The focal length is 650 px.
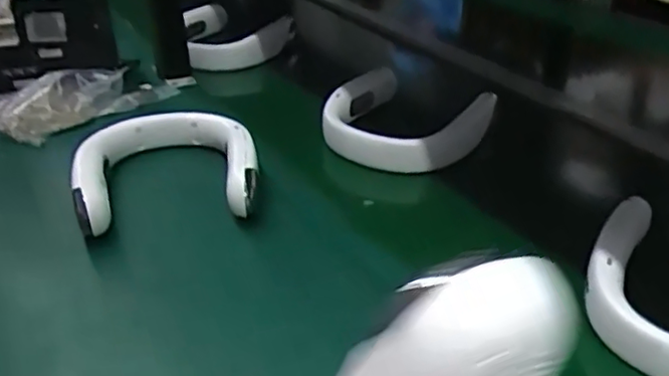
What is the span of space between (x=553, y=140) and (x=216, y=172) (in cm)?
76.9

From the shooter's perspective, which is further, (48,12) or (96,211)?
(48,12)

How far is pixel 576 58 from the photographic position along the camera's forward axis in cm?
149.9

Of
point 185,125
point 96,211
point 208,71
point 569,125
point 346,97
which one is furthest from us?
point 569,125

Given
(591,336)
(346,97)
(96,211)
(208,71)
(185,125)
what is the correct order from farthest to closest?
(208,71) → (346,97) → (185,125) → (96,211) → (591,336)

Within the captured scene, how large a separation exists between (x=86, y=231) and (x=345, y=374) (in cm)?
52.2

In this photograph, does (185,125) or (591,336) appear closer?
(591,336)

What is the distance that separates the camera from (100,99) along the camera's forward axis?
2.812ft

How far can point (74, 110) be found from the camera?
86.4cm

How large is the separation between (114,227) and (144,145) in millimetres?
159

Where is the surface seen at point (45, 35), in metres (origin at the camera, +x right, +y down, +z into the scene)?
(-0.385, -0.203, 0.870)

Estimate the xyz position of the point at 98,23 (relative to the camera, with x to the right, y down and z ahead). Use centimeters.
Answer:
(-31.7, -22.1, 87.9)

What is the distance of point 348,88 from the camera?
0.881 meters

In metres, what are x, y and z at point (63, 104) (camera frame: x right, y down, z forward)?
(-0.360, -0.111, 0.866)

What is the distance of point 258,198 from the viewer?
2.173 feet

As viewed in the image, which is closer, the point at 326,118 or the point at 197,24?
the point at 326,118

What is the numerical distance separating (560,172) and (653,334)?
0.873m

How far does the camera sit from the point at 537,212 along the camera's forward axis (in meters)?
1.411

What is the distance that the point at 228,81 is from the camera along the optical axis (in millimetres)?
1043

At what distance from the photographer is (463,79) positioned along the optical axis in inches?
43.00

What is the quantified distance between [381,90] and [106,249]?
1.516 feet

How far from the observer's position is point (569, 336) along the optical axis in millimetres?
167

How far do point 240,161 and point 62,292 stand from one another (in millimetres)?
222
